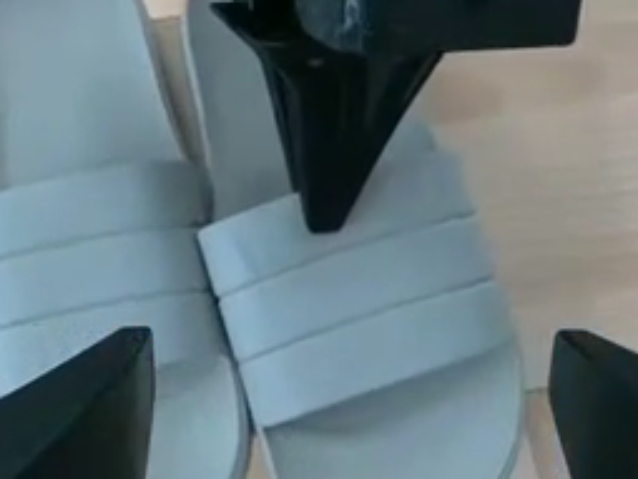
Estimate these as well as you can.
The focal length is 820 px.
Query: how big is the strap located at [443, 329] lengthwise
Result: About 93 millimeters, I think.
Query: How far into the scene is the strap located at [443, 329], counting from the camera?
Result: Its depth is about 269 millimeters.
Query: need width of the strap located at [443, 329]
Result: 24 millimeters, roughly.
